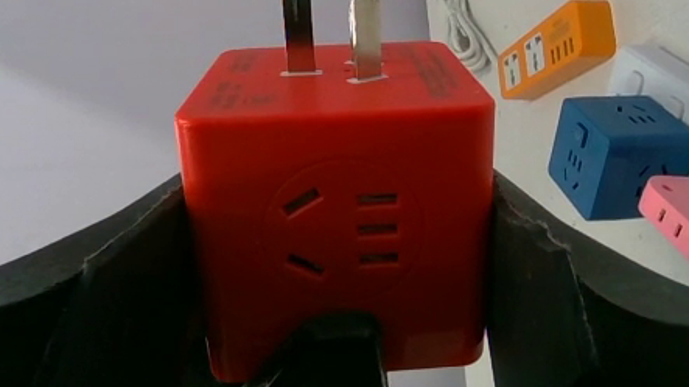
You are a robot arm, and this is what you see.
To make the smooth orange plastic power strip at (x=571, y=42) as far from the camera as the plug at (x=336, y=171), which way would the smooth orange plastic power strip need to move, away from the camera or toward the camera?
Answer: Toward the camera
Looking from the camera, where would a wedge on the plug stop it from drifting sideways into the smooth orange plastic power strip, right or left?
Answer: Right
Measured horizontally, which is nearer the right border of the photo: the smooth orange plastic power strip or the plug?
Answer: The smooth orange plastic power strip
Discarding the one that sits lower in the picture, which of the smooth orange plastic power strip or the plug is kept?
Answer: The smooth orange plastic power strip
Suppose we store range-from-camera for the plug and the smooth orange plastic power strip. Which gets the minimum of the two ranges, the smooth orange plastic power strip or the plug?
Answer: The plug
